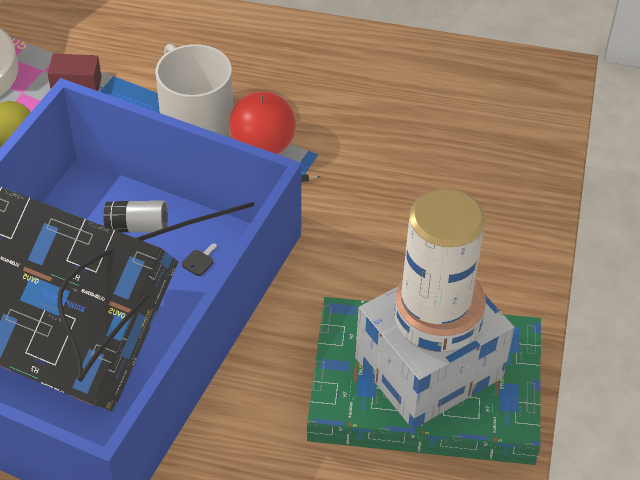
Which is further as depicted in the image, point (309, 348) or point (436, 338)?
point (309, 348)

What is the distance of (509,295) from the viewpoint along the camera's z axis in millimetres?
1436

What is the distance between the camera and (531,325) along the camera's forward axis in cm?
136.8

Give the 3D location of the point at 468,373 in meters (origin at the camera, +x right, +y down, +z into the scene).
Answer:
(0.144, 0.130, 1.270)

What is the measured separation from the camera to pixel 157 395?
1.220 metres

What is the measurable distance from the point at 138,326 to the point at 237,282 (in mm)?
109

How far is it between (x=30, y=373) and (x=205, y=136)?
1.044ft

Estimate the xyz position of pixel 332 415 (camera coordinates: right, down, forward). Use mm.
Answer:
(12, 174, 1294)

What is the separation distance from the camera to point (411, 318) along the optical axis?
47.96 inches

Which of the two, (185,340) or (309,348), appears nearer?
(185,340)

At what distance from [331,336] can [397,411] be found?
0.111 metres

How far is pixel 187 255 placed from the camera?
1.460 metres

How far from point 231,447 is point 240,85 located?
520 millimetres

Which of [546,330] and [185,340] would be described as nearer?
[185,340]

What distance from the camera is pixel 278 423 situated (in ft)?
4.357

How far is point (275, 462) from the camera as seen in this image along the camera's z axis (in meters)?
1.300

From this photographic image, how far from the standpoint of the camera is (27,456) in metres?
1.233
